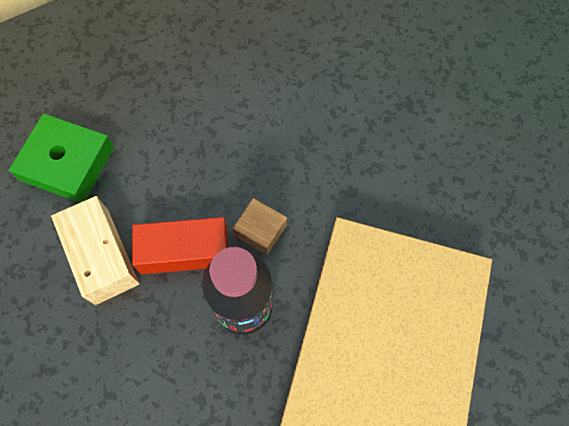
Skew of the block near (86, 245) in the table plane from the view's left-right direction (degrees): 63
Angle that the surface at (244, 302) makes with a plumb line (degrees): 26
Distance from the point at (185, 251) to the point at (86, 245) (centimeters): 7.9
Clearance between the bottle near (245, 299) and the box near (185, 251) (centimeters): 1.2
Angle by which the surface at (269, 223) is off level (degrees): 0
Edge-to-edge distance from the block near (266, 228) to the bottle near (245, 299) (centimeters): 2.4
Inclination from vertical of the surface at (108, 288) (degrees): 1
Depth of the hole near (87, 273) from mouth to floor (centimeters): 0.8
